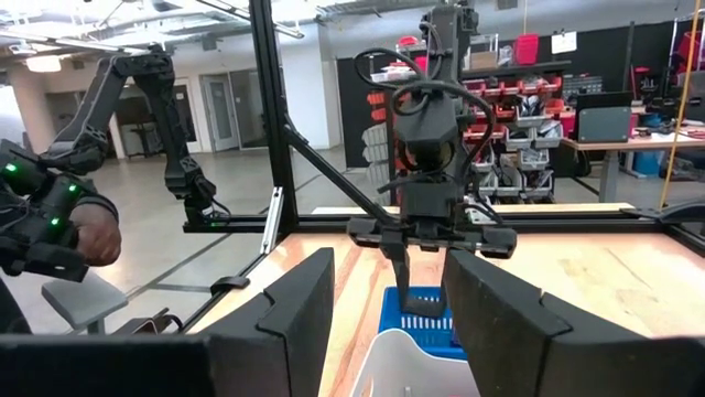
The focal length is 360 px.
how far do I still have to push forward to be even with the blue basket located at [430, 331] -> About 23.3 centimeters
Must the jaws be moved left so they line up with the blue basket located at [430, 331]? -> No
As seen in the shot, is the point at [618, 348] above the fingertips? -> No
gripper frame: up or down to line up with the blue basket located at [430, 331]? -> Down
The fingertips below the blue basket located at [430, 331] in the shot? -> No
